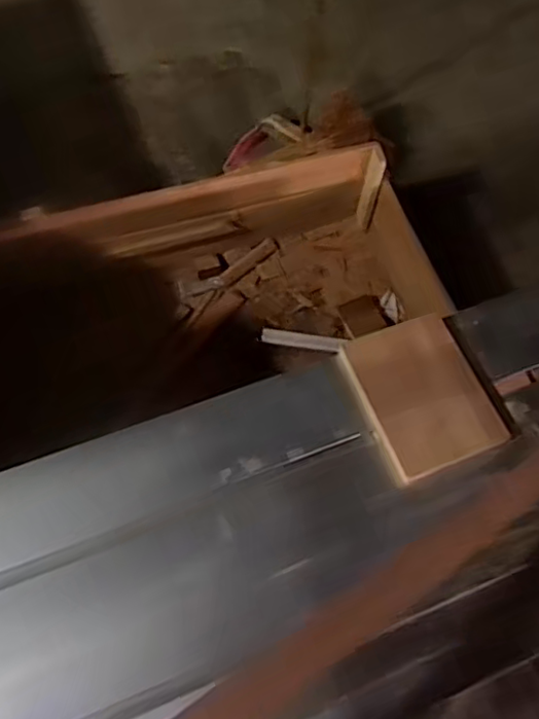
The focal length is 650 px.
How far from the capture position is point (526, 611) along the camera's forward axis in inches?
27.84

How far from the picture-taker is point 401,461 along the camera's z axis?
0.74 m

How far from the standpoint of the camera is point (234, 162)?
217.5 centimetres

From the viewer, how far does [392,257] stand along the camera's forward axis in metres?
1.75

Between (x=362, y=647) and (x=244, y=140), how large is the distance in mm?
1780

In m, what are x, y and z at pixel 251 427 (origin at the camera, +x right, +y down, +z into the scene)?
(-0.021, 0.079, 0.755)

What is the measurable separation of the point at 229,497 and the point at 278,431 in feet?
0.30

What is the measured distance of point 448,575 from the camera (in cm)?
72.8

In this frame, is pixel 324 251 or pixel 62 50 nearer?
pixel 324 251

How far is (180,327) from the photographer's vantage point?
1.72m

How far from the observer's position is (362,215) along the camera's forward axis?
1.76 metres

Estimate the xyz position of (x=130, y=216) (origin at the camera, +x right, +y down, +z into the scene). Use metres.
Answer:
(-0.357, -0.367, 1.651)

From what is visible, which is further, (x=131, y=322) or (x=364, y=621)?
(x=131, y=322)

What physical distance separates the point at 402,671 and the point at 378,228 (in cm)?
125.5

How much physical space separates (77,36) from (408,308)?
54.24 inches

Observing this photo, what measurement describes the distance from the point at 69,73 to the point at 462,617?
2.12 meters

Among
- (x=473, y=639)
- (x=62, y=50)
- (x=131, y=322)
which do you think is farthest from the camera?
(x=62, y=50)

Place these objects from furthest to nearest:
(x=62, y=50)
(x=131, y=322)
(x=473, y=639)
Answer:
1. (x=62, y=50)
2. (x=131, y=322)
3. (x=473, y=639)

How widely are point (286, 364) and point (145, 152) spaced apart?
97.7 centimetres

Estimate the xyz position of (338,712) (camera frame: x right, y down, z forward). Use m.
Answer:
(0.077, 0.388, 0.726)

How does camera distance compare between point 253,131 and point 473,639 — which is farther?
point 253,131

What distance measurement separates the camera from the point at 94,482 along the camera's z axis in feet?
2.38

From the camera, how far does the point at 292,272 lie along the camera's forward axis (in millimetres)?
1815
